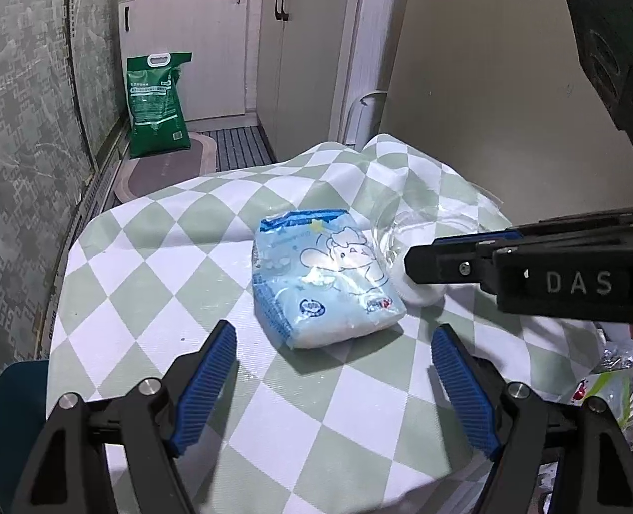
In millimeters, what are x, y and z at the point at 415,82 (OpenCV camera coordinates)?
(136, -243, 365)

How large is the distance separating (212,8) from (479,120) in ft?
3.770

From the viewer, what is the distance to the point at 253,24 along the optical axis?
3.141 ft

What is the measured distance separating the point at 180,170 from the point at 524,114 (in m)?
1.061

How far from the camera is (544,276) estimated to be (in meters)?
0.059

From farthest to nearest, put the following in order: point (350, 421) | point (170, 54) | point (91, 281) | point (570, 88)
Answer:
point (170, 54), point (570, 88), point (91, 281), point (350, 421)

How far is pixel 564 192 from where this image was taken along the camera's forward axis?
0.203m

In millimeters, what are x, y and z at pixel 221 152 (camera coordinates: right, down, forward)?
(-378, -408, 1122)

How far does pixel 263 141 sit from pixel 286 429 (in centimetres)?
124.9

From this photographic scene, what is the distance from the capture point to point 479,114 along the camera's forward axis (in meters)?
0.279

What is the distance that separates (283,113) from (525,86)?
718 millimetres

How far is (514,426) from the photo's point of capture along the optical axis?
5.6 cm

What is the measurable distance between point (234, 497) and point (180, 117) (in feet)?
4.199

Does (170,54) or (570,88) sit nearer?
(570,88)

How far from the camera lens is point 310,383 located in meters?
0.118

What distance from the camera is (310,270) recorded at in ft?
0.464

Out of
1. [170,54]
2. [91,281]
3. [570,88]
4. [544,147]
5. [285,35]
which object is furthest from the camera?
[170,54]

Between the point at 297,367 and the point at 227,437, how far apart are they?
42mm

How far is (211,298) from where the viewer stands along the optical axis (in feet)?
0.468

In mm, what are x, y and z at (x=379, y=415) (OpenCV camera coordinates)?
(23, 61, 106)

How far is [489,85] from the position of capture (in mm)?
251

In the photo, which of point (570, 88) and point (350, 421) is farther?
point (570, 88)

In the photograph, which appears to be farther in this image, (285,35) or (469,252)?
(285,35)
